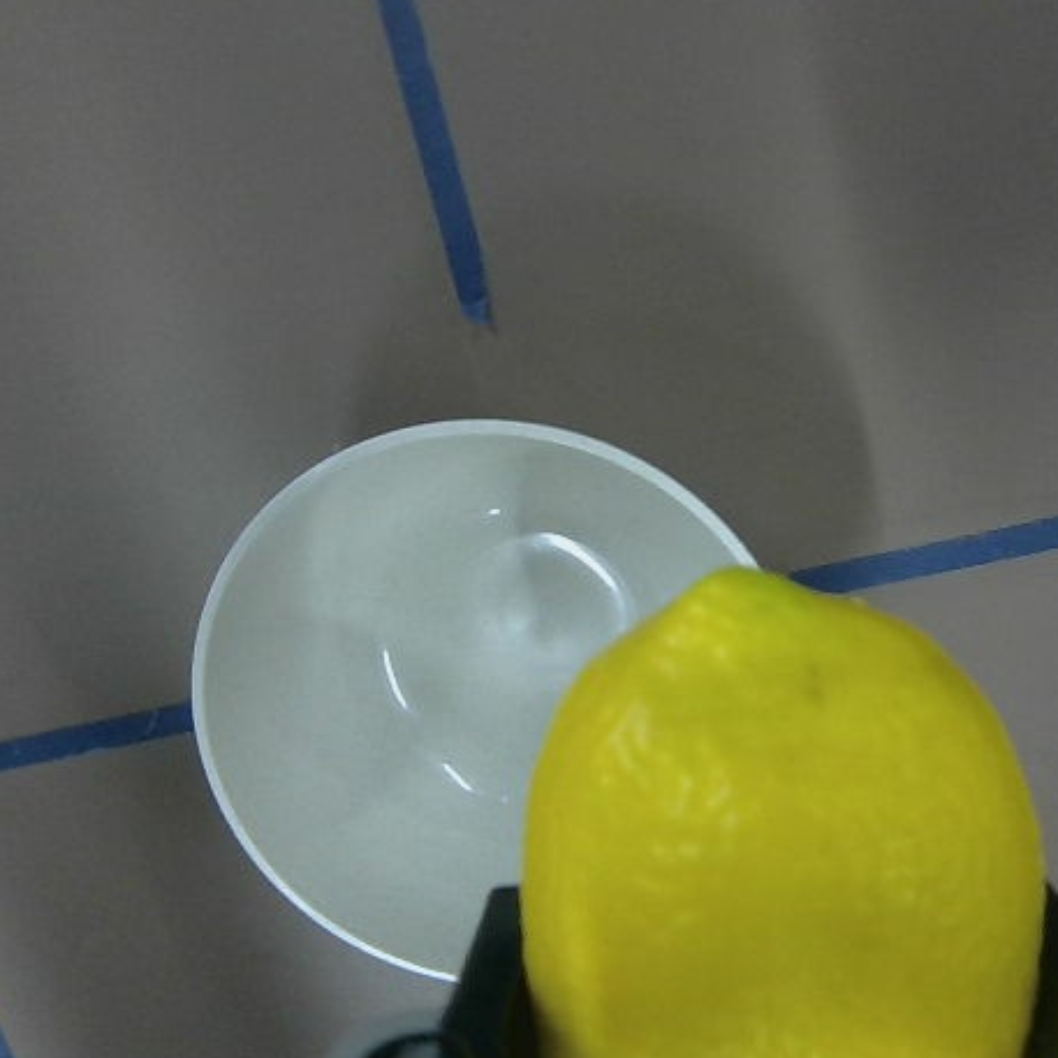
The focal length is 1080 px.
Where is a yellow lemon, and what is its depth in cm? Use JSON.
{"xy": [783, 853], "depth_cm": 12.8}
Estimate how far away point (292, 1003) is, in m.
0.373
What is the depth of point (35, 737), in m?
0.348
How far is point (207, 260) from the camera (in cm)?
30.5
